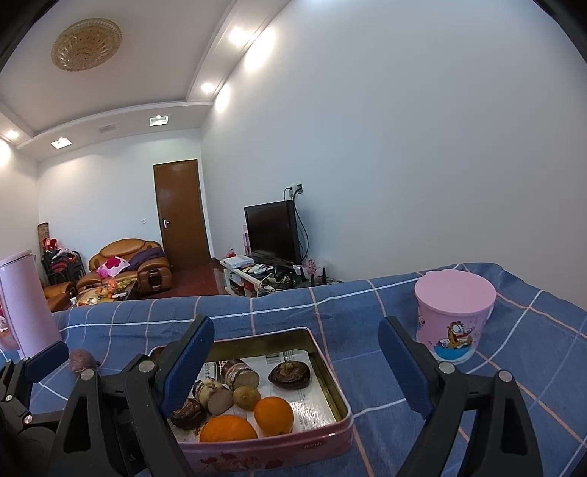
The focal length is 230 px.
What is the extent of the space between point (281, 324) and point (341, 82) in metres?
1.399

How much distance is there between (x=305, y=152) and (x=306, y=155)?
2.8 centimetres

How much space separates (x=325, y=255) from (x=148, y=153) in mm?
4044

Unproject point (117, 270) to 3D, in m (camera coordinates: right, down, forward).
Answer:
(-2.555, 0.418, 2.655)

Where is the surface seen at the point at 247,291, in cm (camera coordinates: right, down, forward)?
(-40.7, 46.5, 200.9)

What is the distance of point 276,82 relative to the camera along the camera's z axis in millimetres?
1700

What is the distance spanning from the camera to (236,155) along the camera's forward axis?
2629mm

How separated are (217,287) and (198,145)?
2.947 metres

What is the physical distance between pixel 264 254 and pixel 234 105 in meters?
1.922

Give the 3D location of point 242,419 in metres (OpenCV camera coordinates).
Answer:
(-0.041, 0.143, 0.140)

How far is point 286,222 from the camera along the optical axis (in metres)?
1.632

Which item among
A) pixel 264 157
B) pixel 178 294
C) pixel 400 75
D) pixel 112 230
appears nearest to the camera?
pixel 400 75

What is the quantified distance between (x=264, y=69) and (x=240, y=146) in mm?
961

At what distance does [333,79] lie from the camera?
119.4 centimetres

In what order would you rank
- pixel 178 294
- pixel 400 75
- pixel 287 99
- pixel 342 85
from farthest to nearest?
pixel 178 294 > pixel 287 99 > pixel 342 85 > pixel 400 75

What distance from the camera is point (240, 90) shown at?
7.637ft

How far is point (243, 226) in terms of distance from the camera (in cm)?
272.4

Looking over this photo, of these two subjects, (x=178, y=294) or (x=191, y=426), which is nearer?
(x=191, y=426)

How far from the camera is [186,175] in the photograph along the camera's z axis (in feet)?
13.372

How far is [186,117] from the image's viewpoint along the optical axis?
351.0 cm

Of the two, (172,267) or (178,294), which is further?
(172,267)

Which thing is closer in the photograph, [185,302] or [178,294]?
[185,302]

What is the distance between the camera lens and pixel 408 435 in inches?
4.88
